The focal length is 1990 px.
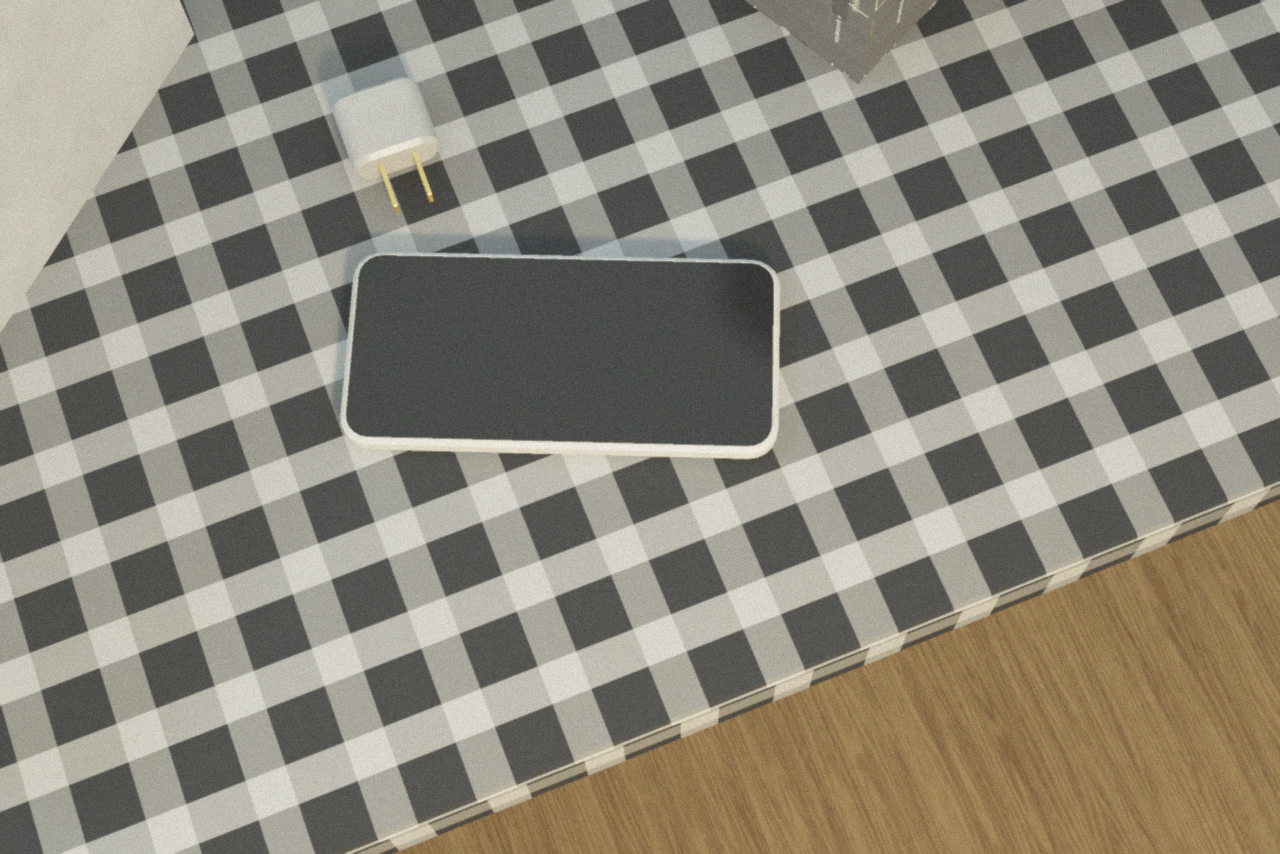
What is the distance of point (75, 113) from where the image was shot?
686 millimetres

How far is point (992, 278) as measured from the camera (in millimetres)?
700

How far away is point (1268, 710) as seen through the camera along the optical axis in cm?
143.4

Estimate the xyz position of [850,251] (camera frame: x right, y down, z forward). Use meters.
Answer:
(0.075, -0.062, 0.705)

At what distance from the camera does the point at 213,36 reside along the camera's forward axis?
74.2 cm

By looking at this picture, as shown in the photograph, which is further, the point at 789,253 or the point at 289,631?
the point at 789,253

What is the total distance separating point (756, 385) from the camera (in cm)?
67.9

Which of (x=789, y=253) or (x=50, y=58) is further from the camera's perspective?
(x=789, y=253)

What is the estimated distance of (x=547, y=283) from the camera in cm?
69.4

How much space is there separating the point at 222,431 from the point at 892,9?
277 millimetres

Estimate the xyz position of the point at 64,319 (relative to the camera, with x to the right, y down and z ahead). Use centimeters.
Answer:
(-20.3, -3.8, 70.3)

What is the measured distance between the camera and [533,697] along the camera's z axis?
2.136ft

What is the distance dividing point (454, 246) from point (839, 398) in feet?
0.483

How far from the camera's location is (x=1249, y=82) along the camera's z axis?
28.54 inches

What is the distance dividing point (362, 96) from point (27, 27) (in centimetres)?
12.4

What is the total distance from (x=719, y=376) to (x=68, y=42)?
244mm

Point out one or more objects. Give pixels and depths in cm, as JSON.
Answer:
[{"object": "plug", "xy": [387, 131], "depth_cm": 70.7}]
